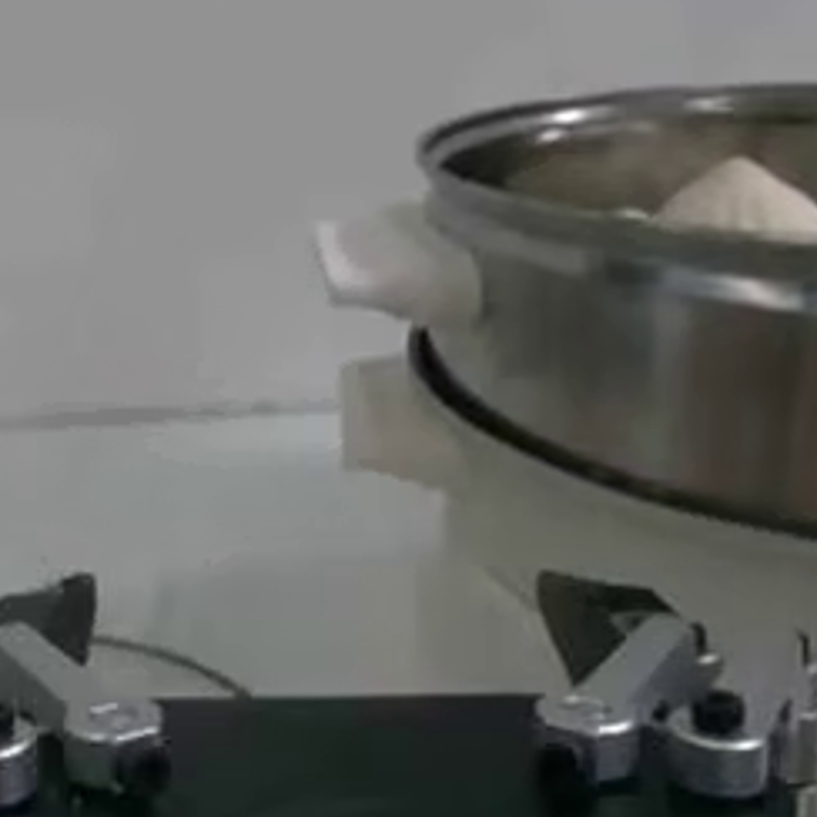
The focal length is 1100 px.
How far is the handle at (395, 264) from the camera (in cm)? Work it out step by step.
True size ≈ 4.7 cm
Edge pixels: (323, 264), (473, 264)
Size in pixels = 473 − 323 = 150 px
Distance = focal length × true size / size in pixels = 1100 × 4.7 / 150 = 34.5 cm
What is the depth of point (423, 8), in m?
0.643
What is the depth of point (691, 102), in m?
0.473
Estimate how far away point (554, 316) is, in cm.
29.6
